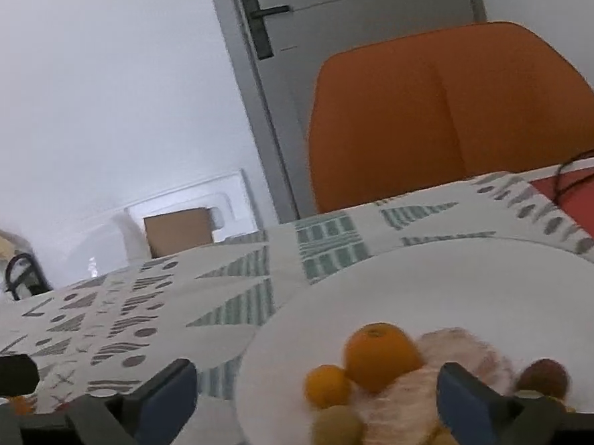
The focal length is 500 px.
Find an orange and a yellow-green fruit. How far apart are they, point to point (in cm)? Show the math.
Orange: pixel (379, 352), depth ≈ 24.5 cm
Yellow-green fruit: pixel (338, 427), depth ≈ 21.0 cm
Difference across the image ≈ 3.5 cm
Depth difference = 24.5 − 21.0 = 3.5 cm
Straight-line distance = √(difference across the image² + depth difference²) = √(3.5² + 3.5²) = 4.9 cm
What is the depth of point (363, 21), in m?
1.538
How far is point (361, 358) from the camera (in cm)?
24.7
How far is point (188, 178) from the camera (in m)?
1.725
